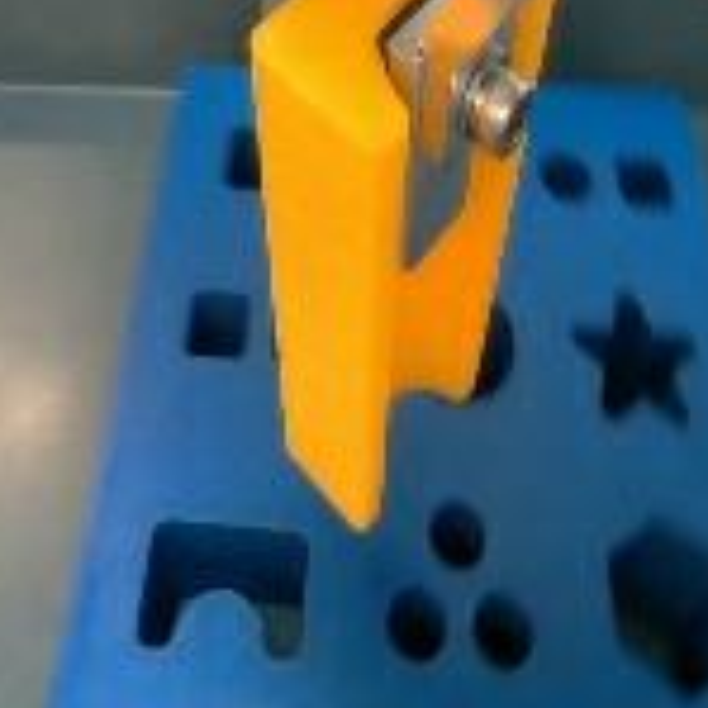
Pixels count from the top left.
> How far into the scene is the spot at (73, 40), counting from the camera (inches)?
15.5 inches.
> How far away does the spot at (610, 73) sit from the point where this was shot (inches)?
15.8 inches.
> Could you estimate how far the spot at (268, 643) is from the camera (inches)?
10.6 inches.
